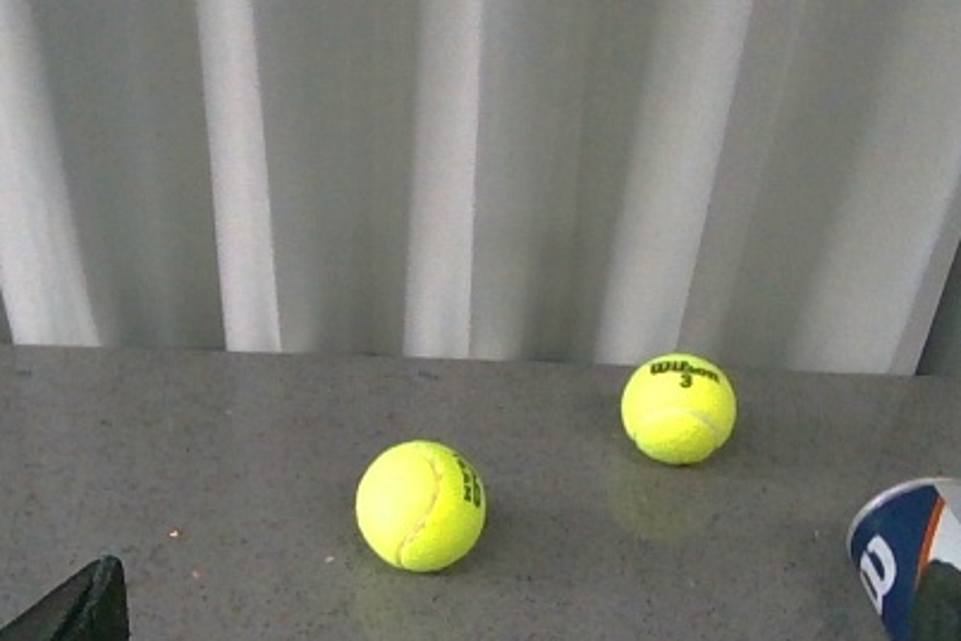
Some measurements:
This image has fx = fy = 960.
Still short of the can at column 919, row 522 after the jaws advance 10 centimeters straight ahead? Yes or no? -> Yes.
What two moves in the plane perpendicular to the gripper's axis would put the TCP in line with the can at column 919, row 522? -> The gripper should go 21.1 centimeters to the right and 18.7 centimeters down.
